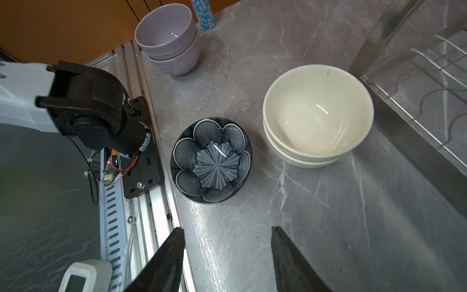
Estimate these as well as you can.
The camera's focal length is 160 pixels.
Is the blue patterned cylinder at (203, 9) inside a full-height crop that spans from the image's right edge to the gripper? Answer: no
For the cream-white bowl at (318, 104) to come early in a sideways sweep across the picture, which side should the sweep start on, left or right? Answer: right
